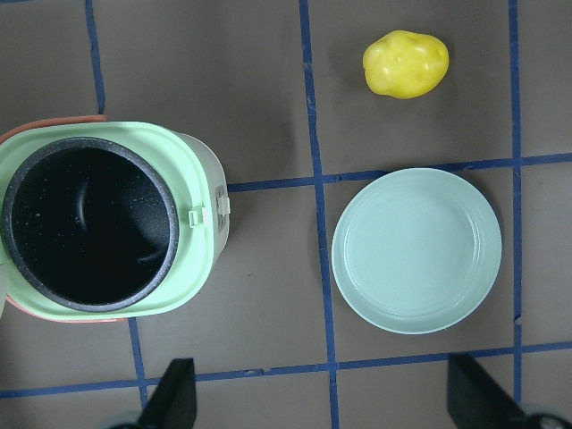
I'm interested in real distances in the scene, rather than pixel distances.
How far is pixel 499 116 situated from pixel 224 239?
351mm

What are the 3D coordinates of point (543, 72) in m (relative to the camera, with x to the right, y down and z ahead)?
(0.299, -0.166, 0.483)

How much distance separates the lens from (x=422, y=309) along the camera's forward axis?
1.691 ft

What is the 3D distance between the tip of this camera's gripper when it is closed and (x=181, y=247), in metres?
0.196

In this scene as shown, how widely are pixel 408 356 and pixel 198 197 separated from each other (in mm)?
363

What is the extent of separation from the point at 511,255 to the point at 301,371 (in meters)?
0.302

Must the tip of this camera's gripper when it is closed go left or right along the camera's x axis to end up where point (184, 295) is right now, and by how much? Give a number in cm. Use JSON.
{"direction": "left", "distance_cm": 9.6}

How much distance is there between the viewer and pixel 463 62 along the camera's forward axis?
0.482m

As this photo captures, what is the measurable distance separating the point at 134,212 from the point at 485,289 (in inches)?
16.54

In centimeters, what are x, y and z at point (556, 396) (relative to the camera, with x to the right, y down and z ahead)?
(35.2, 23.9, 54.1)

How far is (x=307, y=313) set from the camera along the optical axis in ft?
1.728

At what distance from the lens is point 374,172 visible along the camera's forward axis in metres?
0.501

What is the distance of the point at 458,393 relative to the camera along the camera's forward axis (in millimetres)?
138

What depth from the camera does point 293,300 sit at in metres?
0.524

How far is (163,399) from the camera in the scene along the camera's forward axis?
11.8 centimetres

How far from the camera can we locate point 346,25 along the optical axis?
47.7 cm

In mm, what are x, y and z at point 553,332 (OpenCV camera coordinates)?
(340, 151, 529)

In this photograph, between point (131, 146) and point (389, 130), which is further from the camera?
point (389, 130)

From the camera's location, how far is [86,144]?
312 millimetres

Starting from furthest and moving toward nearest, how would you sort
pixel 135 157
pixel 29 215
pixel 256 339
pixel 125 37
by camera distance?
pixel 256 339 → pixel 125 37 → pixel 29 215 → pixel 135 157

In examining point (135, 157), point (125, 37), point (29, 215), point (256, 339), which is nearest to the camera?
point (135, 157)

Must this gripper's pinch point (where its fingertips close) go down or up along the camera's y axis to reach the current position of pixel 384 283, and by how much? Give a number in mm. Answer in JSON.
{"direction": "down", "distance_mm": 28}

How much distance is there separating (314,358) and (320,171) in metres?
0.241

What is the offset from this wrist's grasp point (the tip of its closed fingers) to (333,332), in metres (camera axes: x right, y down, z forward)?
(0.047, 0.092, 0.370)

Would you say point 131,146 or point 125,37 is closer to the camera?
point 131,146

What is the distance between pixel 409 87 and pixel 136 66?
31.2 centimetres
